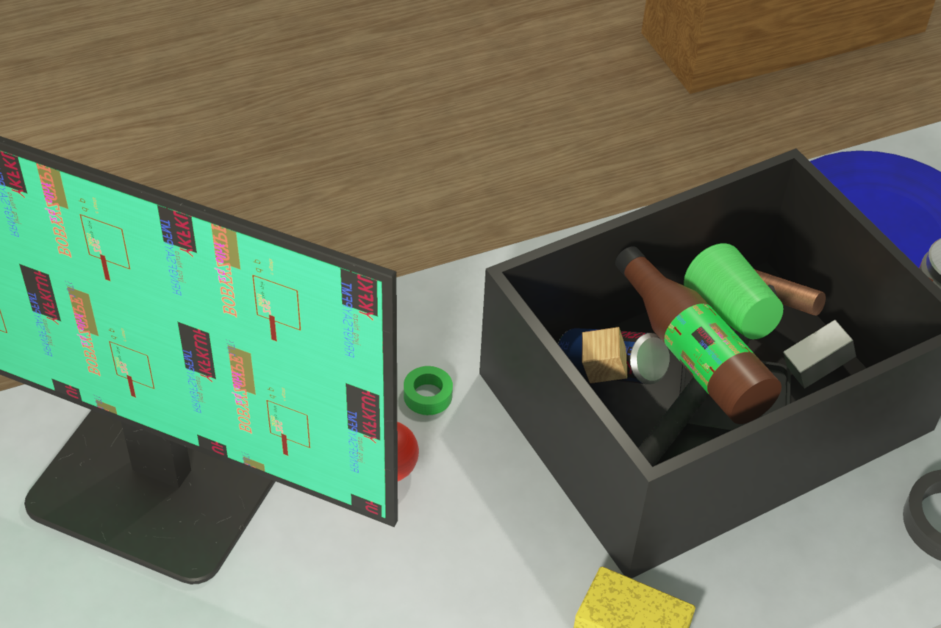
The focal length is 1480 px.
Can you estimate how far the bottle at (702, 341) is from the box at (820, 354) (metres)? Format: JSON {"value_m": 0.20}
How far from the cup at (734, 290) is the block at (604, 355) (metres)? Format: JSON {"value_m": 0.15}
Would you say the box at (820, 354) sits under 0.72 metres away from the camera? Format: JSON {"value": false}
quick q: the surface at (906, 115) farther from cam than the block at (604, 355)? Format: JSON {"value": true}
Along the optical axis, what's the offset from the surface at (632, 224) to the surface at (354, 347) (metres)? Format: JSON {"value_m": -0.37}
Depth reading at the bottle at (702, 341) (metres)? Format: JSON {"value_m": 1.46}
